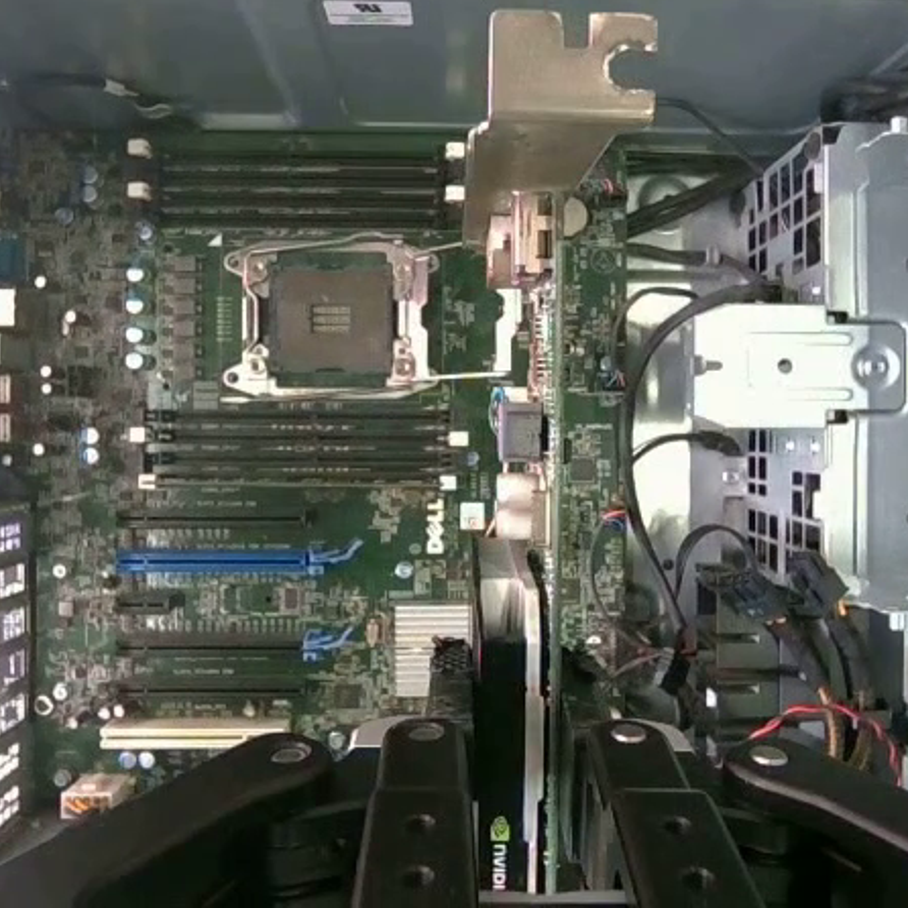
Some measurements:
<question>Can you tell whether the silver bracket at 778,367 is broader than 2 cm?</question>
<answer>Yes.</answer>
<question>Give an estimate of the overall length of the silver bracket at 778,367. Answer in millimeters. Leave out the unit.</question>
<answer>83</answer>
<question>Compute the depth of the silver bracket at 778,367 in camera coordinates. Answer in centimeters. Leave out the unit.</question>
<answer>31.2</answer>
